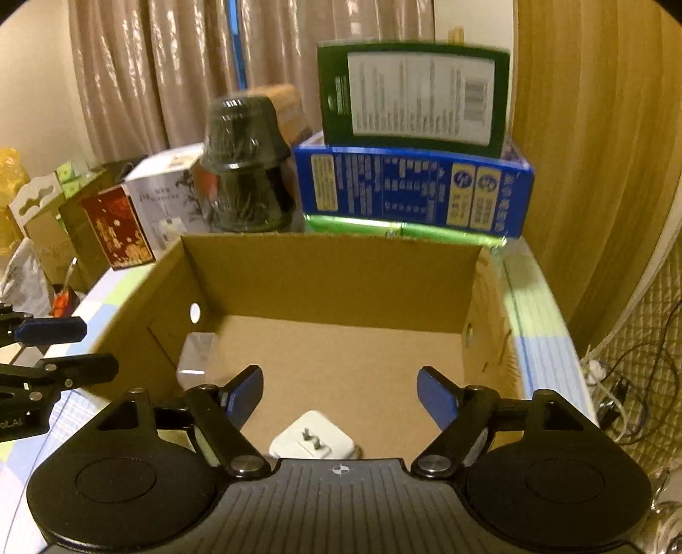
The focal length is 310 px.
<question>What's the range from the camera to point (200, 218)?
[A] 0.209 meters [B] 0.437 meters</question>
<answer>B</answer>
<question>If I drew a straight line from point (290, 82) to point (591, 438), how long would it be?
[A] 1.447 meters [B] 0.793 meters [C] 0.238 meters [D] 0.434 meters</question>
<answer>A</answer>
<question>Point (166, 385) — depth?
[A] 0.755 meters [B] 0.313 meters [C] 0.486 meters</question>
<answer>B</answer>
